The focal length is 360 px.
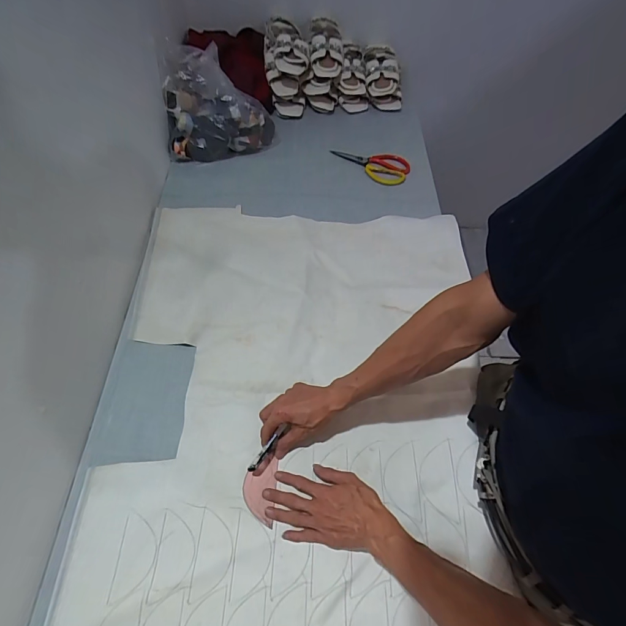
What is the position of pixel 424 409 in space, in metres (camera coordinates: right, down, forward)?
(0.195, 0.168, 0.621)

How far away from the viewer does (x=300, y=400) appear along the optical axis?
1.841ft

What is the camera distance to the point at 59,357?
610 millimetres

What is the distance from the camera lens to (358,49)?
3.421ft

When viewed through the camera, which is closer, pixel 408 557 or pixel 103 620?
pixel 408 557

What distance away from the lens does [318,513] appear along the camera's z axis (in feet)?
1.693

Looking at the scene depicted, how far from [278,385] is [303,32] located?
975mm

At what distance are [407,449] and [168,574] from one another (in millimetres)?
403

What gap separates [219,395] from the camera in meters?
0.634

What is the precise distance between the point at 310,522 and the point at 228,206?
2.308 feet

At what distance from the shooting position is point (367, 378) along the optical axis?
48.9cm

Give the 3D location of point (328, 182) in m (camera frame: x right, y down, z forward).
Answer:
(0.041, -0.339, 0.928)

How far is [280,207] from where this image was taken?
2.938 ft

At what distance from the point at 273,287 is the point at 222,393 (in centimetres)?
24.5

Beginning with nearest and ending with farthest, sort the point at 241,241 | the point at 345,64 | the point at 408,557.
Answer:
the point at 408,557
the point at 241,241
the point at 345,64

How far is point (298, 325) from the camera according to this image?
705mm

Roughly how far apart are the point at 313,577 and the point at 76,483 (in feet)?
1.314

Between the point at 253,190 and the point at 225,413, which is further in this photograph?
the point at 253,190

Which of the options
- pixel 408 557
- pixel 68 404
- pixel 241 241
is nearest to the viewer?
pixel 408 557

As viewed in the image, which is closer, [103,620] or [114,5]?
[103,620]

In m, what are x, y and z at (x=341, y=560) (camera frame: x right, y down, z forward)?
(0.042, 0.362, 0.522)

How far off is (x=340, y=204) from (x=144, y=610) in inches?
33.31

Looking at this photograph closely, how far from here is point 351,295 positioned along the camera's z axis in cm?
74.7
